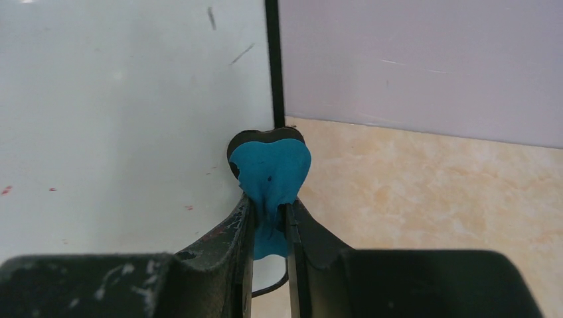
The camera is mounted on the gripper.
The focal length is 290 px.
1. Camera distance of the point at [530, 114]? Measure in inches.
11.4 inches
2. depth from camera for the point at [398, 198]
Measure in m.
0.285 metres
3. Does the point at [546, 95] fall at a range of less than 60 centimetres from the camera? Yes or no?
yes
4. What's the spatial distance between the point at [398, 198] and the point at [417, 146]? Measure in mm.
69 millimetres
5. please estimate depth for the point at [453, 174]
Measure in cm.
30.5 centimetres
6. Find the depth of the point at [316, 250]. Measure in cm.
7.7 centimetres
